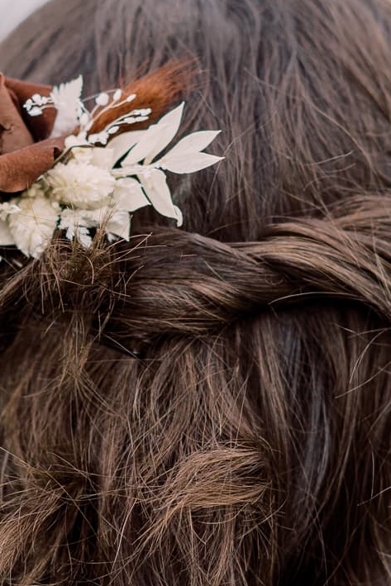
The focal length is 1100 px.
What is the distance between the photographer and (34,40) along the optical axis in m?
1.15

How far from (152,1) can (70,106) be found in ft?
0.52

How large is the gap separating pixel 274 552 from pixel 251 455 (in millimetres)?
97

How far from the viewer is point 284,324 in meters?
1.00

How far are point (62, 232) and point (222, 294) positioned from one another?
0.56ft

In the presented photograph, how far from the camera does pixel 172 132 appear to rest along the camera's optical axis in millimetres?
981

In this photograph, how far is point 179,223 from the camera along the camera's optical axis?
978mm

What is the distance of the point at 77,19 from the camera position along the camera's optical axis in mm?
1136

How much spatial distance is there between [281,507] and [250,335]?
0.52ft

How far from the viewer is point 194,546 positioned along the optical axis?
0.94m

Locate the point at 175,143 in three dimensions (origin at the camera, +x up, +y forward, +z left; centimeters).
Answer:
(13, 101, 2)

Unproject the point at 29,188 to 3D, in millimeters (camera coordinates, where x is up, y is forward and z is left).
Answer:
(96, 1025, 154)

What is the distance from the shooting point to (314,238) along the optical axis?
982 millimetres

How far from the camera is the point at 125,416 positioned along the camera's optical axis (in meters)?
0.96

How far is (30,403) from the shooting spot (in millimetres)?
987

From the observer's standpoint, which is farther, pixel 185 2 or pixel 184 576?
pixel 185 2

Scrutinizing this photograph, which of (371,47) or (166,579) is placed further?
(371,47)

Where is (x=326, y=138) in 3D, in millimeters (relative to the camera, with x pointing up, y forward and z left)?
(139, 1048, -118)

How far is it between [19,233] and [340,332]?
1.00 ft

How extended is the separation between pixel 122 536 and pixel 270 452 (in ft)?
0.49
